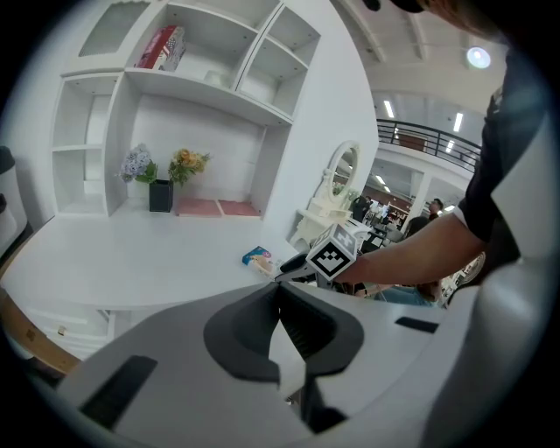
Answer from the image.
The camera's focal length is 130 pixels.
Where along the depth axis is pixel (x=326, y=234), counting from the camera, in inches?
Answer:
In camera coordinates, pixel (x=326, y=234) has a depth of 9.4 inches.
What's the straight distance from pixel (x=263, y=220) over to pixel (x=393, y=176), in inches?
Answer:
The Euclidean distance from pixel (x=263, y=220) to pixel (x=393, y=176) measures 226.3 inches.
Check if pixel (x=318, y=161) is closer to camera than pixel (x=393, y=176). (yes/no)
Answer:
Yes
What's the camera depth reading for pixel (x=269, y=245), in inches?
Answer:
The photo places pixel (x=269, y=245) at a depth of 20.2 inches.
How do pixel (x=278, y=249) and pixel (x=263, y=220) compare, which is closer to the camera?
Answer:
Comparing pixel (x=278, y=249) and pixel (x=263, y=220), the smaller distance from the camera belongs to pixel (x=278, y=249).
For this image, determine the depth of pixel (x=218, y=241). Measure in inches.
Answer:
Looking through the camera, pixel (x=218, y=241) is about 17.0 inches away.
